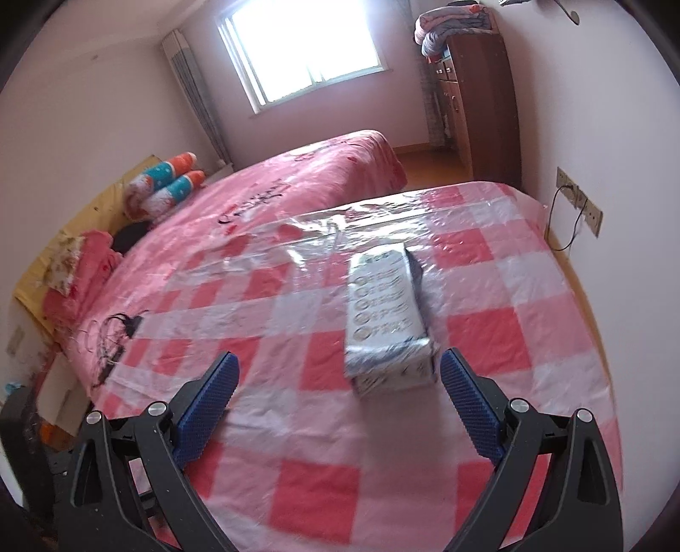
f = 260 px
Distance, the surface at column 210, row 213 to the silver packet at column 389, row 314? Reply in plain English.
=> It comes to 117.7 cm.
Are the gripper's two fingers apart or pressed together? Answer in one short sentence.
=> The gripper's two fingers are apart, with a gap between them.
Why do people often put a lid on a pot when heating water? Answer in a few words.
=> To make it boil faster.
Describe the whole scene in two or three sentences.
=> This is a bedroom with a pink-covered bed, a bright window and a dark wooden cabinet near the far wall. In front, a shiny silver packet sits on a surface covered with a red, pink and white checked sheet. The two fingers of a black gripper with blue pads reach in from the bottom of the photo.
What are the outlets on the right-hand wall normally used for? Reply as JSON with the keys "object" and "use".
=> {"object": "wall outlets", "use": "plugging in devices to supply them with electricity"}
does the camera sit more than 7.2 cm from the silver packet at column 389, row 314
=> yes
